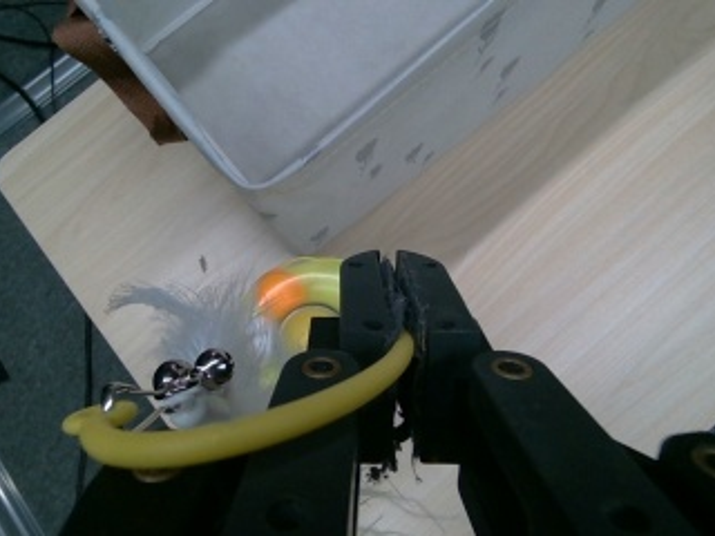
Distance of the spot at x=45, y=77 relative to the spot at x=401, y=36?
A) 640 millimeters
B) 375 millimeters
C) 1093 millimeters
D) 1866 millimeters
Answer: C)
How far into the scene is the spot at x=45, y=77, counting from the camera?
A) 1157 millimeters
B) 557 millimeters
Answer: A)
Give the depth of the spot at x=532, y=320 relative to the camera.
A) 416 millimeters
B) 193 millimeters
Answer: A)
